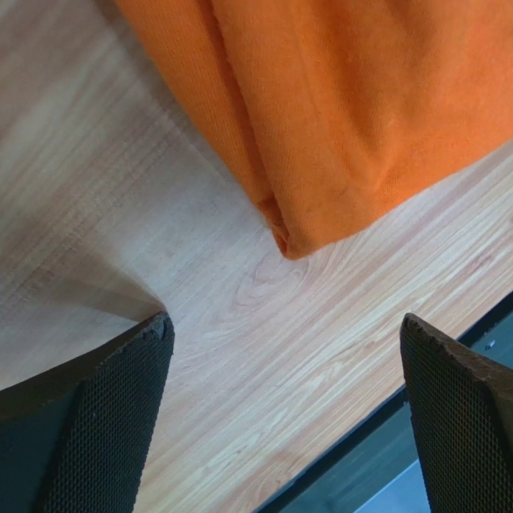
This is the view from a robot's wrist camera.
Prompt: pointing line of jaws within 30 mm of the orange cloth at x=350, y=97
Response: No

Prompt: Please report the distance between the lens and the orange cloth. A rough figure will do.
Response: About 111 mm

